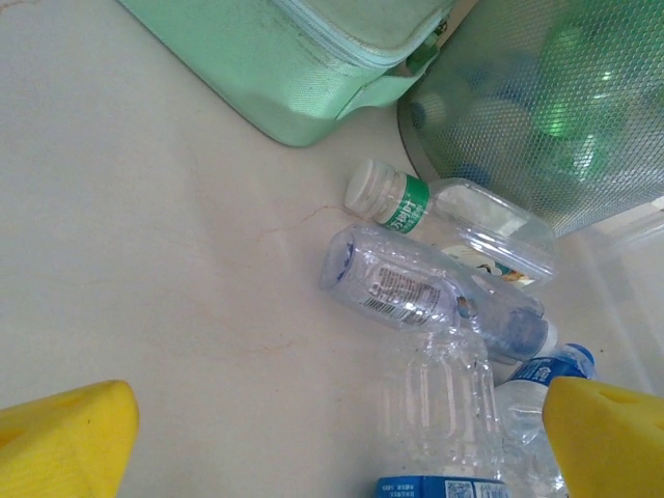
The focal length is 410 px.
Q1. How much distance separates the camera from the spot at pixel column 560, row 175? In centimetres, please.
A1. 29.5 centimetres.

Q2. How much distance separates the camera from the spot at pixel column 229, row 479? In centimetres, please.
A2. 18.1 centimetres.

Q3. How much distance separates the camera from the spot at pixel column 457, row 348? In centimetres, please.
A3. 21.6 centimetres.

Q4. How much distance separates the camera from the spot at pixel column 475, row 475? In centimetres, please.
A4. 18.4 centimetres.

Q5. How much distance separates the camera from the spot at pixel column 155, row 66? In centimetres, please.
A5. 25.9 centimetres.

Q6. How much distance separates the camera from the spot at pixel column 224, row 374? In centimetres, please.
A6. 20.0 centimetres.

